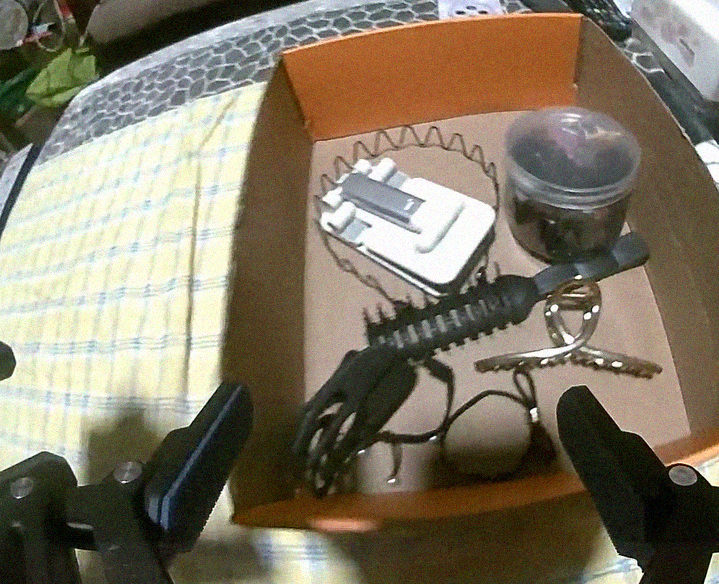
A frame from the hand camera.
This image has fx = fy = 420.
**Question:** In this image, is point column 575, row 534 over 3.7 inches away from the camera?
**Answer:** yes

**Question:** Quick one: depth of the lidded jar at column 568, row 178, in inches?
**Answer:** 7.8

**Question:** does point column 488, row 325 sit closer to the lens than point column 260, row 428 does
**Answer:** no

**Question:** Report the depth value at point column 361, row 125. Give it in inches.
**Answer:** 12.9

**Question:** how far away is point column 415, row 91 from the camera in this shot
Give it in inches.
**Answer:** 11.8

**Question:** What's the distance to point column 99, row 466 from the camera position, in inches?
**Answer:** 10.1

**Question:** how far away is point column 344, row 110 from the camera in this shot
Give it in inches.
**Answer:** 12.4

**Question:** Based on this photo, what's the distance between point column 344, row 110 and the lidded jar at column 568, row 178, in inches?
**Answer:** 7.5

